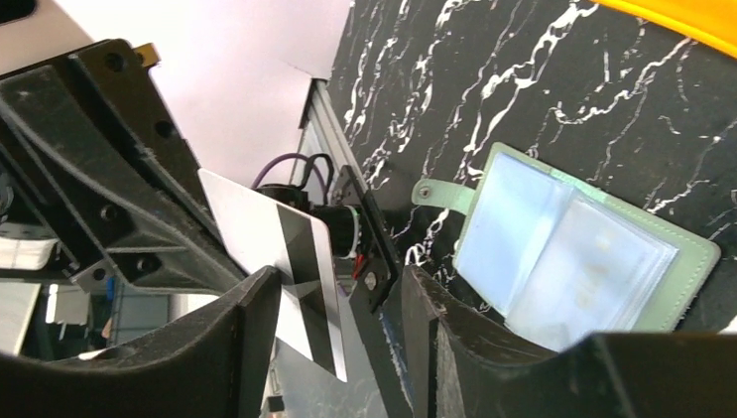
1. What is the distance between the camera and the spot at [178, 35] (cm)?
59.4 cm
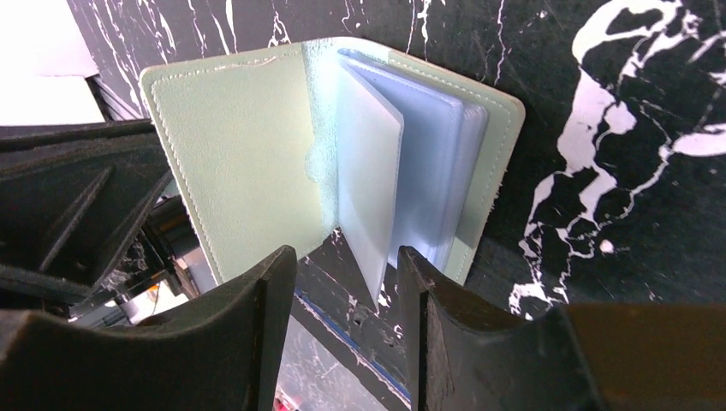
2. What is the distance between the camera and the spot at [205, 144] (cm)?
13.7 cm
